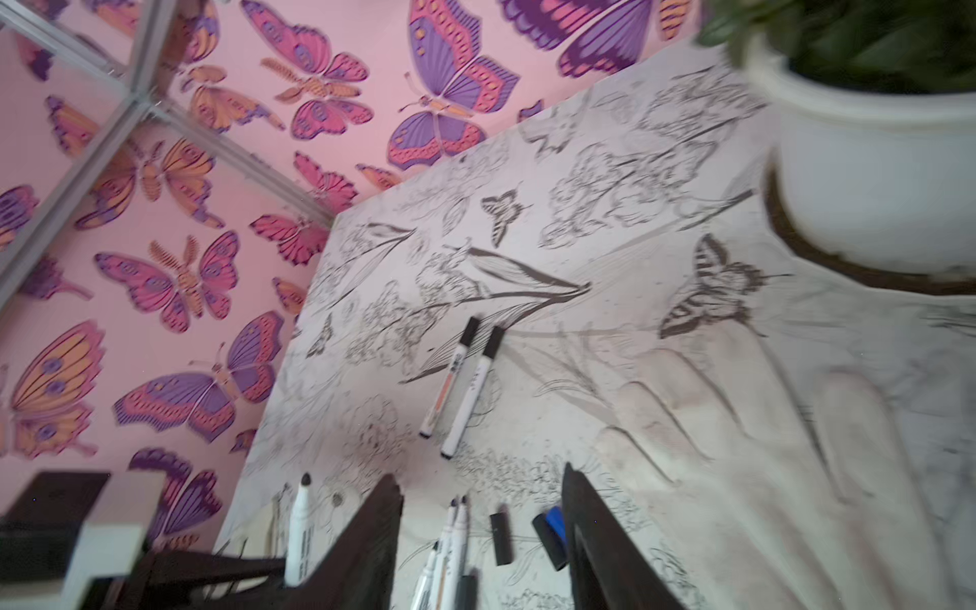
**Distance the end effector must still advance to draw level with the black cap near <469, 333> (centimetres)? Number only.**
27.4

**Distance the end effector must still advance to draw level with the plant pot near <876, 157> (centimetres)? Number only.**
9.7

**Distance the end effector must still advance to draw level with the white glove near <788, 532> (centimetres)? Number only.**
5.5

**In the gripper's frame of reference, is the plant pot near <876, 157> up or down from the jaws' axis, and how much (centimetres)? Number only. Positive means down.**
-7.3

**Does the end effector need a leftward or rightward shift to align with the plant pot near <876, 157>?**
right

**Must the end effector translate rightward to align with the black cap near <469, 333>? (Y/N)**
N.

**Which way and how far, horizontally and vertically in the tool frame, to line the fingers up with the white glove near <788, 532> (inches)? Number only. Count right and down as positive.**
(+6.7, +4.2)

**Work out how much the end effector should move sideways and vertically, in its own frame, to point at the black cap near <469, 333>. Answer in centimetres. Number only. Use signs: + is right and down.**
(-1.5, +12.1)

